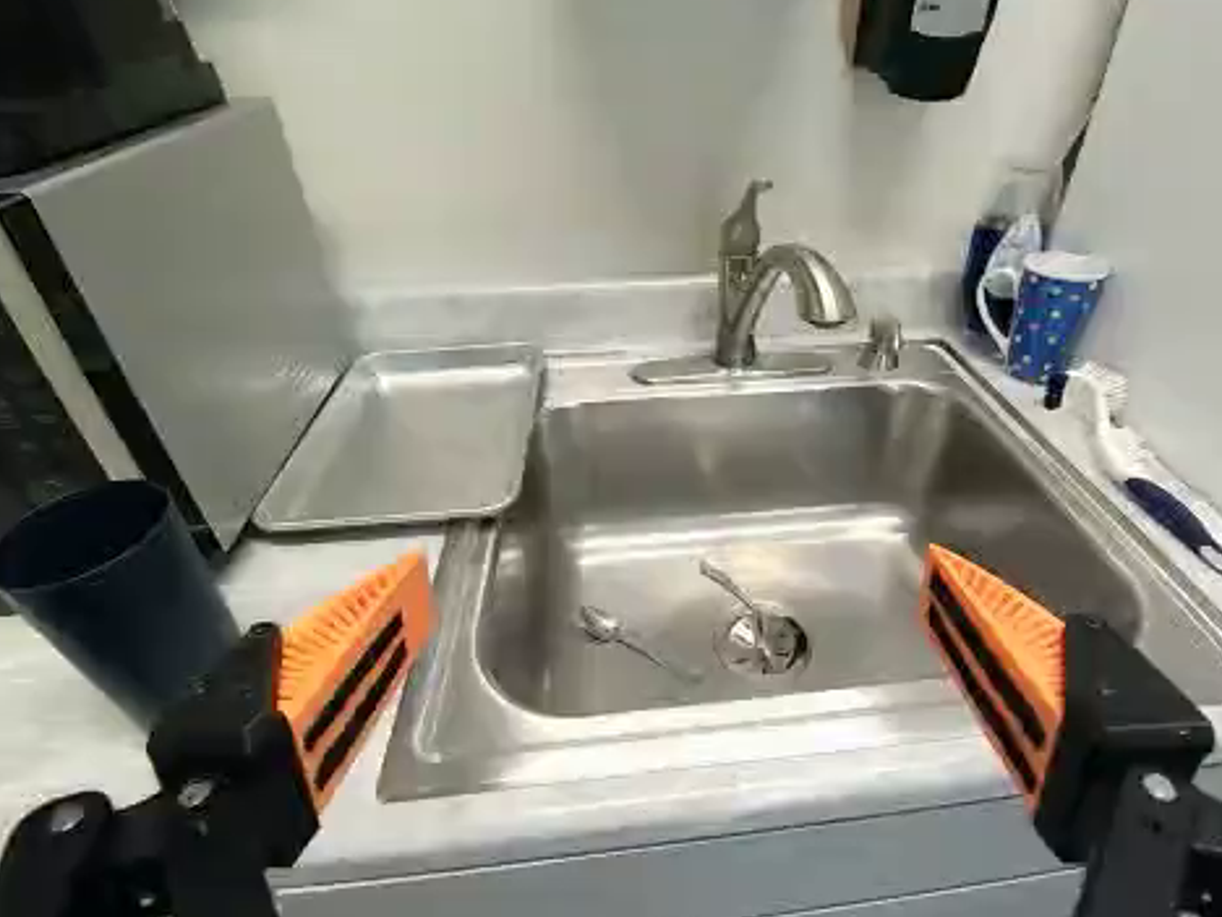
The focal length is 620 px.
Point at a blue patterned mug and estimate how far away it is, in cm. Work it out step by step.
Location: (1061, 314)
Endpoints: (1026, 257), (1075, 347)
Apparent size = sqrt((1075 - 1026)^2 + (347 - 257)^2) = 102 px
True size: about 12.3 cm
Depth = focal length * true size / apparent size = 620 * 12.3 / 102 = 74.8 cm
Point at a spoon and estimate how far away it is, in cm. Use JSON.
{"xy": [599, 623], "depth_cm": 73.2}
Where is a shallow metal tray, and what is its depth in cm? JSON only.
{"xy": [408, 437], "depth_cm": 70.6}
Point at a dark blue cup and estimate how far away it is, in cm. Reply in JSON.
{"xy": [110, 602], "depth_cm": 33.1}
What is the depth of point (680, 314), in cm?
85.2
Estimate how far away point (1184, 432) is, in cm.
63.4
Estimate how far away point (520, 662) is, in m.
0.521
